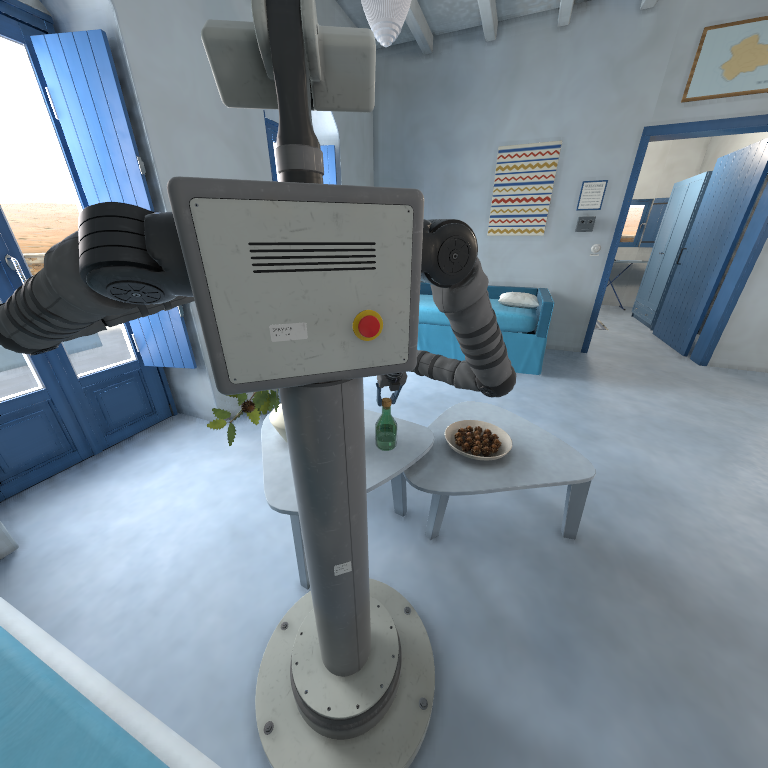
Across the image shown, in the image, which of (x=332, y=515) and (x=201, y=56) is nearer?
(x=332, y=515)

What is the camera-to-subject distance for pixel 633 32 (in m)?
2.656

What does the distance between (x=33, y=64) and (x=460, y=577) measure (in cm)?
303.8

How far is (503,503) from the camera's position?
1.610m

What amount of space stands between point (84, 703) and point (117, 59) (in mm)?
2403

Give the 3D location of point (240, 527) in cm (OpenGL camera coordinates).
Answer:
(-68.0, -68.0, -147.5)

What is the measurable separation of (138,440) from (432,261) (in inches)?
95.69

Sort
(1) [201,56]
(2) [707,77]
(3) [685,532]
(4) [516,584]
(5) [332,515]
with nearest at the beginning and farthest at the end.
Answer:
(5) [332,515], (4) [516,584], (3) [685,532], (1) [201,56], (2) [707,77]

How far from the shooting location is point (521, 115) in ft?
10.267

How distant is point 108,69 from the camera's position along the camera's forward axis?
1436 mm

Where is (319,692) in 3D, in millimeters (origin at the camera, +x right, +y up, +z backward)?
(-173, -825, -832)

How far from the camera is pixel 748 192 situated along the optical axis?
2994 mm

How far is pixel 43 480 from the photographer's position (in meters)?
1.755

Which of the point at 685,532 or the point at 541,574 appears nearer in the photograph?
the point at 541,574

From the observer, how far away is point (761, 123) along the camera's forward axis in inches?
101.61

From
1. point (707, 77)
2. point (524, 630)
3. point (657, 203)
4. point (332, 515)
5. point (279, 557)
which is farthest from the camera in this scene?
point (657, 203)

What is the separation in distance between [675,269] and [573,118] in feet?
8.952

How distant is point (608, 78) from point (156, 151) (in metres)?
3.761

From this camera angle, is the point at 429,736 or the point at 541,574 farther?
the point at 541,574

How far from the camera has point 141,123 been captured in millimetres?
1556

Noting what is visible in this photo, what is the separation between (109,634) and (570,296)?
439.5cm

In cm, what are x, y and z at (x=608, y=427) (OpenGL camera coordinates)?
(163.1, -31.6, -226.1)

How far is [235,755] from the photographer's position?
0.824 meters
